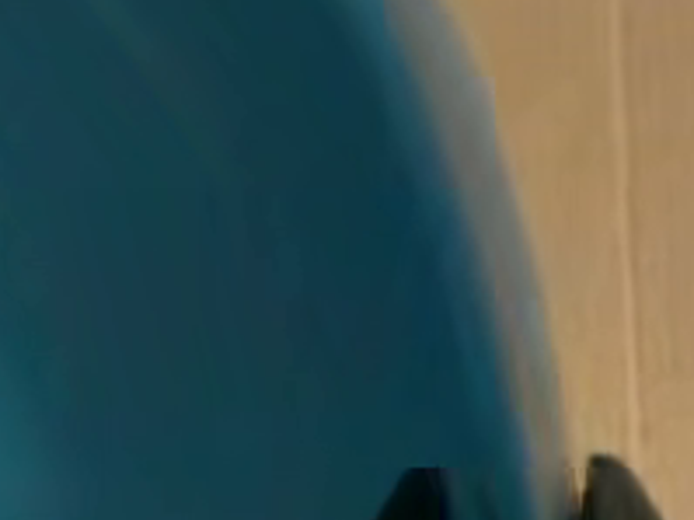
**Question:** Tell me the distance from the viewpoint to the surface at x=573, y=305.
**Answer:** 37.7 cm

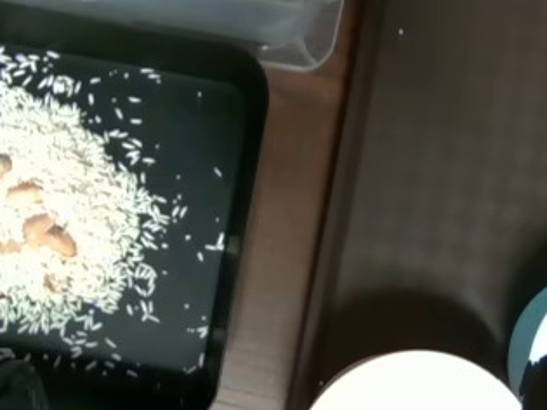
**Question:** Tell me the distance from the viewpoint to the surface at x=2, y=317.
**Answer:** 29.7 cm

